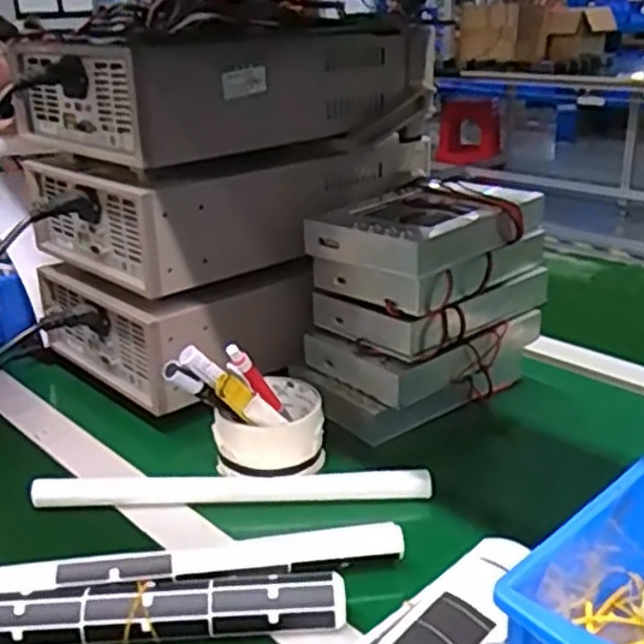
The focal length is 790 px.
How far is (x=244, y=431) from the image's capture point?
60.6 cm

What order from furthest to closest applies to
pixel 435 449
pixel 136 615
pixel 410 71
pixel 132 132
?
pixel 410 71 → pixel 435 449 → pixel 132 132 → pixel 136 615

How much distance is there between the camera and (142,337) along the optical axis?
684 millimetres

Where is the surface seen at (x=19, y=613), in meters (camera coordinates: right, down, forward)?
(-0.174, 0.168, 0.453)

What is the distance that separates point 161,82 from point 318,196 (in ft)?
0.676

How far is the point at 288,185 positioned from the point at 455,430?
0.883 ft

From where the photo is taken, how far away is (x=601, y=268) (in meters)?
1.094

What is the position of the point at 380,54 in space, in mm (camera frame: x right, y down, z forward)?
(55, -254, 751)

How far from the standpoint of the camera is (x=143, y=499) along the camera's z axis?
58.6cm

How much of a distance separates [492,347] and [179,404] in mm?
284

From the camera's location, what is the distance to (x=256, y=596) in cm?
46.1

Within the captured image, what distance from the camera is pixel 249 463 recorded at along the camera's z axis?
0.604 metres

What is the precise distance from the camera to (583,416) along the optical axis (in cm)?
74.5

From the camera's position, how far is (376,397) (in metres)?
0.676

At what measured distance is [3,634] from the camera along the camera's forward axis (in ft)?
1.463

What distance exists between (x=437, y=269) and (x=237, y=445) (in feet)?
0.690

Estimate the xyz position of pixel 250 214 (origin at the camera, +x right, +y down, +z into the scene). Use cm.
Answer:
(-6.3, -9.5, 69.6)

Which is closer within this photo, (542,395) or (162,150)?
(162,150)

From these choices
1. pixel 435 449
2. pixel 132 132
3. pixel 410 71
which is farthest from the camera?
pixel 410 71

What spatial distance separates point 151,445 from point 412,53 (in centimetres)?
45.3

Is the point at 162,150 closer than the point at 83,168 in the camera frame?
Yes

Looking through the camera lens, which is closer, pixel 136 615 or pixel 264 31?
pixel 136 615

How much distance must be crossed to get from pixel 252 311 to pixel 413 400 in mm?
164
